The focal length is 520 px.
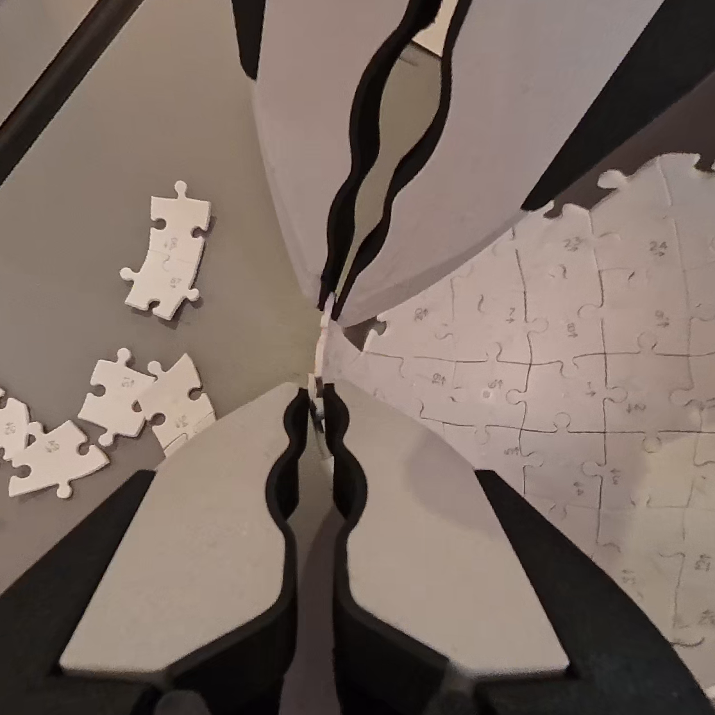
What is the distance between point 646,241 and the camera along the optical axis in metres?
0.161

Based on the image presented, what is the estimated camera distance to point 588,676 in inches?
2.33

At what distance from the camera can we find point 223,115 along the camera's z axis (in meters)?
0.264

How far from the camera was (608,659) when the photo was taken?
0.202 ft

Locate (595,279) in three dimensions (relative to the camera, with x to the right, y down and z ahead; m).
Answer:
(0.075, -0.023, 0.176)

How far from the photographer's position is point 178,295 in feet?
0.738

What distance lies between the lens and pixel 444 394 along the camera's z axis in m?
0.192

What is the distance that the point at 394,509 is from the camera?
0.276 ft

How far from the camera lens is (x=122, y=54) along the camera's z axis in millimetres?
280

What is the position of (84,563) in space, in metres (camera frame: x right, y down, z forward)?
(-0.041, 0.031, 0.070)

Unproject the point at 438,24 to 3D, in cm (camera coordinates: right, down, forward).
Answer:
(3.7, -15.4, 27.2)

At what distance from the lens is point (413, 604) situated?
67 mm
